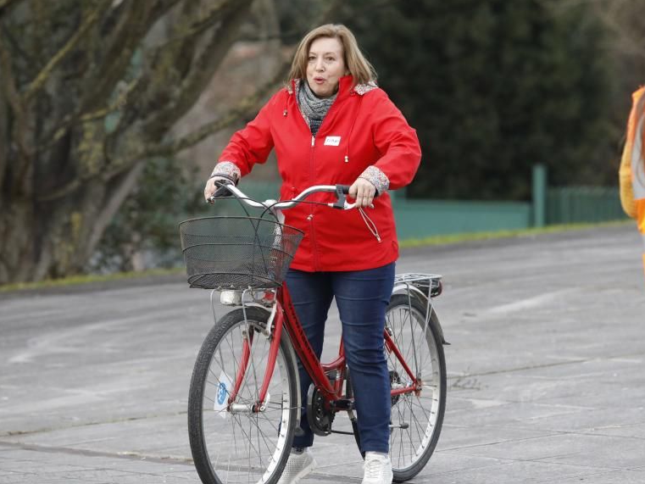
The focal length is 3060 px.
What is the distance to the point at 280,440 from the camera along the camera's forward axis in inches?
471

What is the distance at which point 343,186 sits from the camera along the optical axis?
1127cm

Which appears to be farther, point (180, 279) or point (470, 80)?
point (470, 80)

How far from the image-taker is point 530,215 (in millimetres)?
53138

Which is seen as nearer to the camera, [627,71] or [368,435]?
[368,435]

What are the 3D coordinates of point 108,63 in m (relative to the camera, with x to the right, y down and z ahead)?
(-2.23, -1.86, 31.83)

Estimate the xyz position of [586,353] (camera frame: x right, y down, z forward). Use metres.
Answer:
(1.71, 0.72, 19.82)

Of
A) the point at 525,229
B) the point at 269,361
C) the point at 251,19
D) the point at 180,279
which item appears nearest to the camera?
the point at 269,361

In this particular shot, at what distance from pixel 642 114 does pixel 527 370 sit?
9486 mm

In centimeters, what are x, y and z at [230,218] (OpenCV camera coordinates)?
(-33, -8, 1092)

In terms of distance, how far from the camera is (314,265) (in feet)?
39.4

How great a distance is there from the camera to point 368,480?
1210cm

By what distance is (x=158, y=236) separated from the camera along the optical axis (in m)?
39.5

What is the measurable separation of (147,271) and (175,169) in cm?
556

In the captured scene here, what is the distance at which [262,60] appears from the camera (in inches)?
2991

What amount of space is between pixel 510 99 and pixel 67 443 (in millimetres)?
40016

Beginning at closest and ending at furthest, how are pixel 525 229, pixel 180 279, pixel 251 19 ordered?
1. pixel 180 279
2. pixel 525 229
3. pixel 251 19

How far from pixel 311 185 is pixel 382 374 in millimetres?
858

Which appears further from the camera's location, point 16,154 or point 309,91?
point 16,154

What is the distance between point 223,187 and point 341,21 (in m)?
41.6

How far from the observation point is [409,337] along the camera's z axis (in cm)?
1319

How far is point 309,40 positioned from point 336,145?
494mm

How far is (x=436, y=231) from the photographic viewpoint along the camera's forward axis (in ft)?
177
